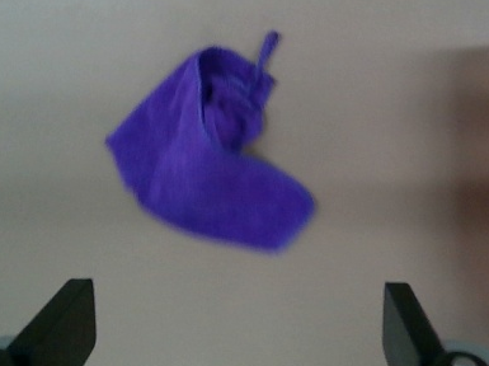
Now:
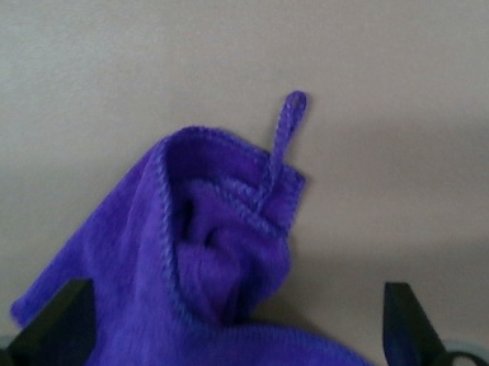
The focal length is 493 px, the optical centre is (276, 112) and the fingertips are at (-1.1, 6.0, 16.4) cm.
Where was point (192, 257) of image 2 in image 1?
[212, 113]
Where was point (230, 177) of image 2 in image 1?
[233, 75]
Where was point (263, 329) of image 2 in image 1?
[246, 158]
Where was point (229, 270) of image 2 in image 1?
[230, 123]
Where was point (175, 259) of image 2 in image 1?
[203, 113]
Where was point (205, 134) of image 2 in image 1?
[220, 51]
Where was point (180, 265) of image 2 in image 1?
[205, 116]
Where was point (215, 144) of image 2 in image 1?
[225, 57]
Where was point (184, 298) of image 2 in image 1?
[208, 132]
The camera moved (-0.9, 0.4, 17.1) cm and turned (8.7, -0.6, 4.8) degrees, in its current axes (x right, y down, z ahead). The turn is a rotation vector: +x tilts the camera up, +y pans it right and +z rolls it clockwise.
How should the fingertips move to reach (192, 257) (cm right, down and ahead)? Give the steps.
In image 1: (212, 113)
Lens distortion: small
With the camera's turn undone = (212, 113) rotated by (-8.7, 0.6, -4.8) degrees = (220, 194)
Shift in y = 194 - 257 = -63 px
Pixels from centre = 194 - 112 = 82 px
Depth = (focal length * move down - pixels from centre * move ahead) / shift = (493 * 0.4 - 82 * 17.1) / (-63) = (197.2 - 1402.2) / (-63) = -1205 / (-63) = 19.1 cm
Right of the camera = (x - centre x) * depth / focal length = (192 - 276) * 19.1 / 493 = -3.3 cm
Down from the camera = (y - centre y) * depth / focal length = (257 - 112) * 19.1 / 493 = 5.6 cm
Offset = (right, down, depth) - fingertips = (-3.3, 5.6, 19.1) - (-1.1, 6.0, 16.4) = (-2.2, -0.4, 2.7) cm
Between the fingers? no
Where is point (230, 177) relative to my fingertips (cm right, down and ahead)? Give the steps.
In image 1: (233, 75)
Lens distortion: small
With the camera's turn undone = (233, 75) rotated by (-8.7, 0.6, -4.8) degrees = (238, 153)
Shift in y = 153 - 177 = -24 px
Pixels from centre = 153 - 112 = 41 px
Depth = (focal length * move down - pixels from centre * move ahead) / shift = (493 * 0.4 - 41 * 17.1) / (-24) = (197.2 - 701.1) / (-24) = -503.9 / (-24) = 21.0 cm
Right of the camera = (x - centre x) * depth / focal length = (230 - 276) * 21.0 / 493 = -2.0 cm
Down from the camera = (y - centre y) * depth / focal length = (177 - 112) * 21.0 / 493 = 2.8 cm
Offset = (right, down, depth) - fingertips = (-2.0, 2.8, 21.0) - (-1.1, 6.0, 16.4) = (-0.9, -3.2, 4.6) cm
Between the fingers? no
